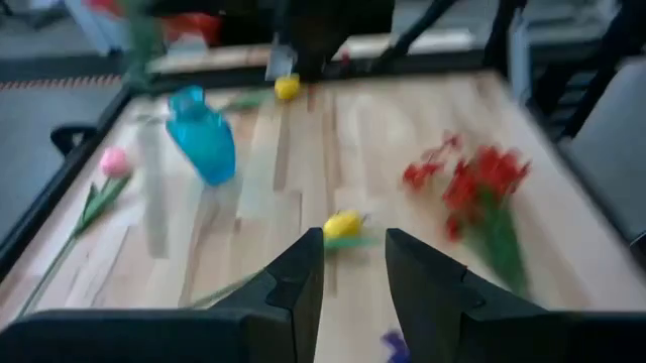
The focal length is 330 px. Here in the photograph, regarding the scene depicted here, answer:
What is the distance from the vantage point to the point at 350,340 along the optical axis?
1.044 feet

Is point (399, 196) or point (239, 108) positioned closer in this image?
point (399, 196)

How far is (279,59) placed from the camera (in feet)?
2.216

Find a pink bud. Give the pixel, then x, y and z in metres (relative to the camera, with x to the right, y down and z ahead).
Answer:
(112,160), at (-0.324, -0.036, 0.492)

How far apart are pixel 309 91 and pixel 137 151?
32.1 centimetres

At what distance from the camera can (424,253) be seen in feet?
0.275

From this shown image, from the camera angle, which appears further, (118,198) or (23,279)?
(118,198)

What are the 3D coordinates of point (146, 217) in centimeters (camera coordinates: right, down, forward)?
(-24.5, 4.5, 44.4)

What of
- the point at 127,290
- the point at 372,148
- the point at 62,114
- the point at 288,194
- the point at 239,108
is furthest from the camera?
the point at 62,114

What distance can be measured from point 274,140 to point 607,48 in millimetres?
651

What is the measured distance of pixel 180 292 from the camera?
0.365 metres

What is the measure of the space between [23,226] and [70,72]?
3.040 meters

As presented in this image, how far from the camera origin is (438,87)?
0.610 m

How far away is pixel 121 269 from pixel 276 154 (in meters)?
0.256

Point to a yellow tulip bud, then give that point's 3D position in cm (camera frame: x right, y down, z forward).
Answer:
(343, 224), at (2.0, 4.6, 37.8)

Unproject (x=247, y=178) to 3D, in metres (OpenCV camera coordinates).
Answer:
(-0.115, -0.008, 0.481)

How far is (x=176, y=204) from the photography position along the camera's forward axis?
18.02 inches

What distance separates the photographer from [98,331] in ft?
0.116

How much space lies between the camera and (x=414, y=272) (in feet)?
0.259
